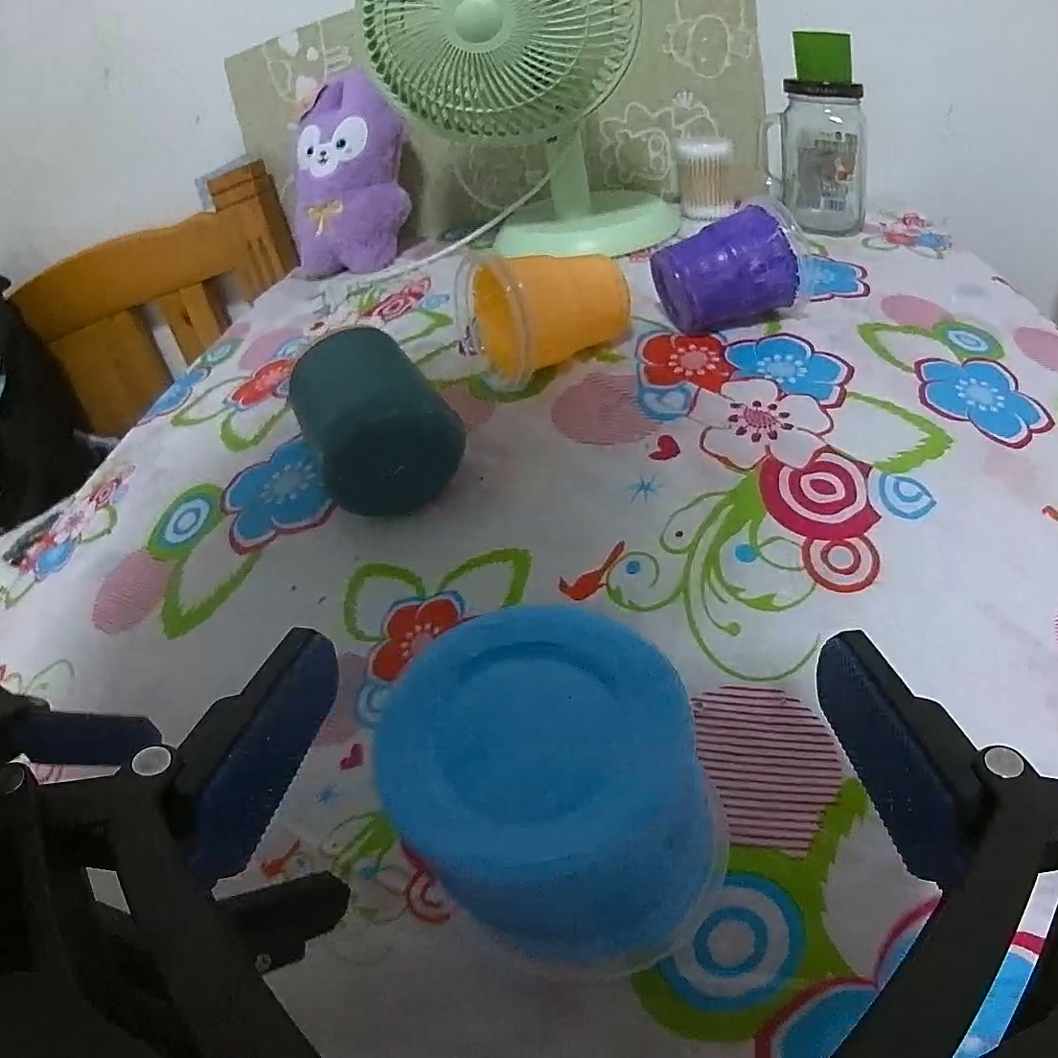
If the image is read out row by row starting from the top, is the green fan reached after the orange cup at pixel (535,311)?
no
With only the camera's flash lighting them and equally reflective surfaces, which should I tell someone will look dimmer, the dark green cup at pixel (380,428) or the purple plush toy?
the purple plush toy
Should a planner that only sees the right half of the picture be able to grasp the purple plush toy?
no
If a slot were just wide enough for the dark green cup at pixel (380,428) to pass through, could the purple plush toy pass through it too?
no
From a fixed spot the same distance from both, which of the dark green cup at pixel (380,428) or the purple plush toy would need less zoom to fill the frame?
the purple plush toy
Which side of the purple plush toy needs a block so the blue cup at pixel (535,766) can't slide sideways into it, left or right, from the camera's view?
right
